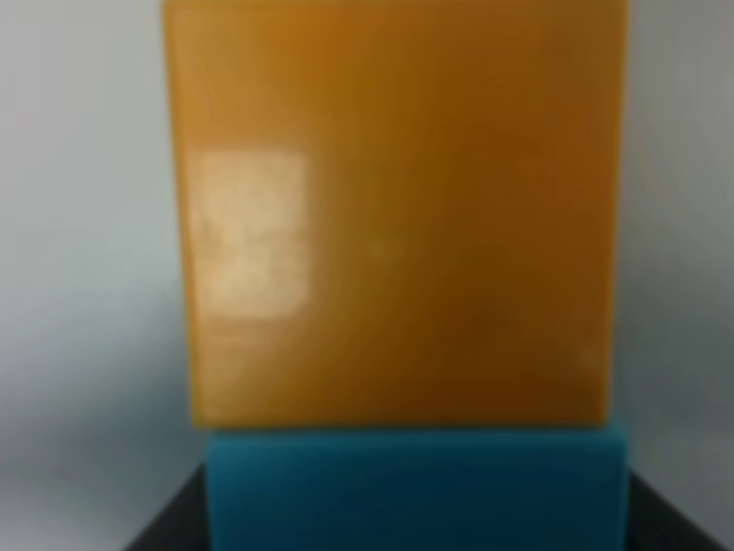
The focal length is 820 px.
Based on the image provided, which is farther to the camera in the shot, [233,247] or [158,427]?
[158,427]

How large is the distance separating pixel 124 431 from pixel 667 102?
91mm

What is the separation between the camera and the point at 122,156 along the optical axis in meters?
0.12

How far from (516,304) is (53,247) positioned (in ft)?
0.23

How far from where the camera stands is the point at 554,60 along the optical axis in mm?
81

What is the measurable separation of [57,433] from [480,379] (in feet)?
0.23

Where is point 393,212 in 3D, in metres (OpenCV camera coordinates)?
(0.003, -0.007, 0.084)

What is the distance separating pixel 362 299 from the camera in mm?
86

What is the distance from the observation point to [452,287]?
0.282ft

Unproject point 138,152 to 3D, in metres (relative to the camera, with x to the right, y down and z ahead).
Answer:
(-0.033, -0.018, 0.117)

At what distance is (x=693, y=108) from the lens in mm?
110

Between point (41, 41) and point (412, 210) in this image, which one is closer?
point (412, 210)

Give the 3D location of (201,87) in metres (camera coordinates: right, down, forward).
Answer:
(-0.017, -0.019, 0.082)

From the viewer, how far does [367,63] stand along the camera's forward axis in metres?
0.08

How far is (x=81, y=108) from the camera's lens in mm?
117

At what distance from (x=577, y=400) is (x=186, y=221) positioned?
46 mm

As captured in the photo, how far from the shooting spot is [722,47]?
108 mm

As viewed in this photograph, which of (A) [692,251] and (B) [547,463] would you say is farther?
(A) [692,251]

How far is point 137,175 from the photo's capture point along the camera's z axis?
0.386 feet

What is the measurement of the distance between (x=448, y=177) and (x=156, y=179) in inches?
2.03
